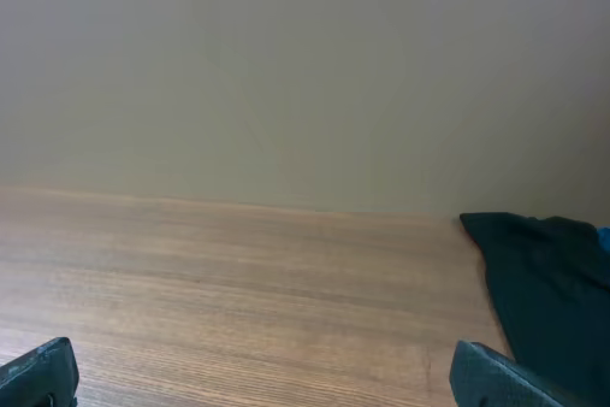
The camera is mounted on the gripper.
gripper lateral delta to the black shirt at pixel (554, 301)	28.2cm to the right
the black shirt at pixel (554, 301) approach depth from the fingertips	24.9cm
